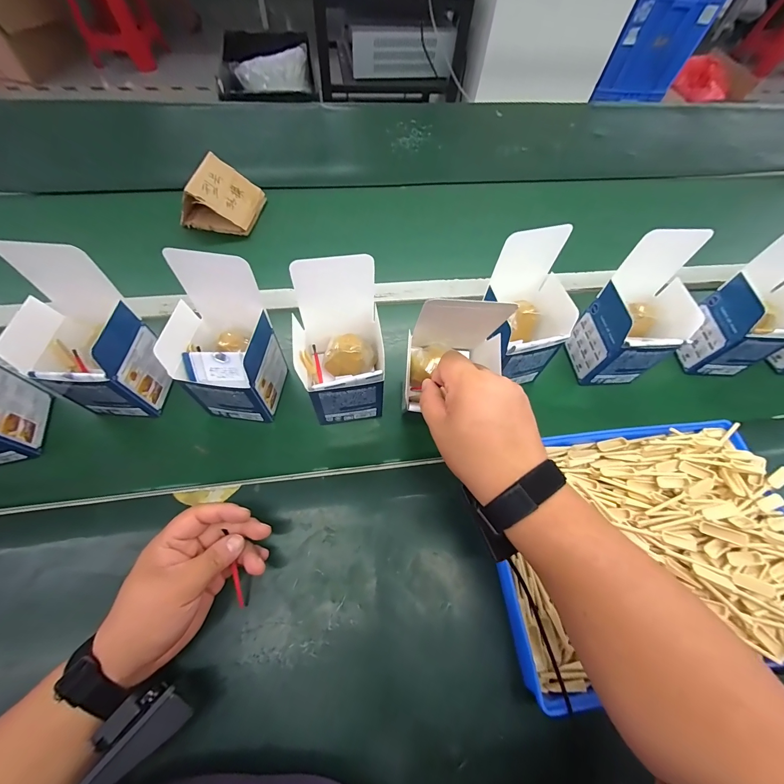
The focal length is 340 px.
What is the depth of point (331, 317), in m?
0.326
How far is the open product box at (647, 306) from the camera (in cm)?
41.6
